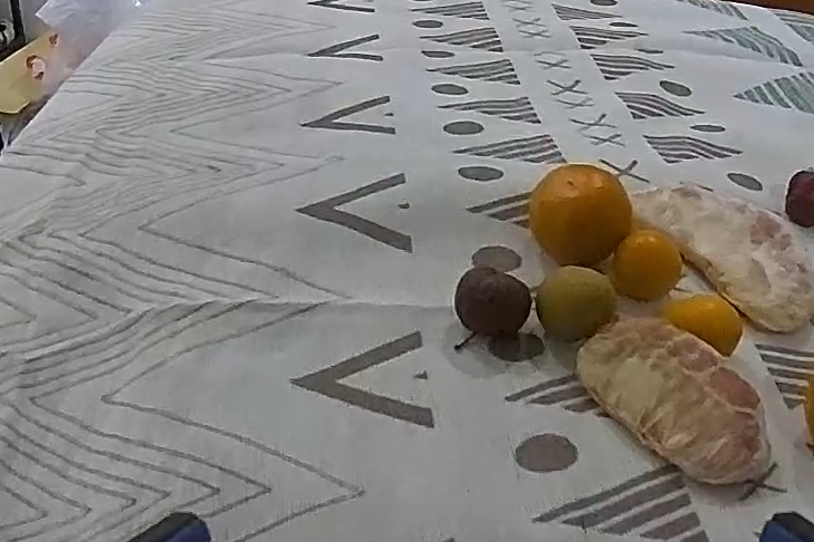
If the dark wrinkled fruit at (494, 306) were pushed toward the left edge of the photo, would it get horizontally farther from the dark red fruit at (810, 204)?
Options: no | yes
yes
If I exchange the positions of the dark wrinkled fruit at (494, 306) and the dark red fruit at (810, 204), which way does the dark wrinkled fruit at (494, 306) travel in this photo, left or right?
Options: right | left
right
If you rotated this photo by 180 degrees, would the big orange at (581, 210) be the higher of the two, compared with the dark wrinkled fruit at (494, 306)?
Options: yes | no
no
